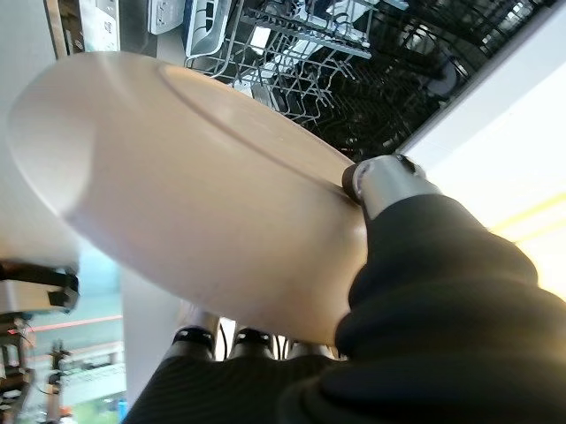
What is the depth value of the point at column 74, row 19 in meters? Number only.
0.300
